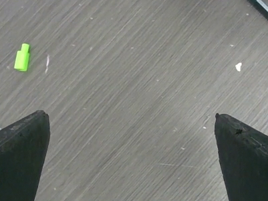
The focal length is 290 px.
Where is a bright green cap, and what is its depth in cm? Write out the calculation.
Pixel: (22, 57)
Edges: (20, 71), (25, 43)
Apparent size = sqrt((25 - 20)**2 + (71 - 43)**2) = 28 px
True size ~ 3.8 cm
Depth = focal length * true size / apparent size = 290 * 3.8 / 28 = 39.4 cm
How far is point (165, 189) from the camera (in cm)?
32.4
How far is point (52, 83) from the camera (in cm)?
37.1
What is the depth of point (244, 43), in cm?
34.6
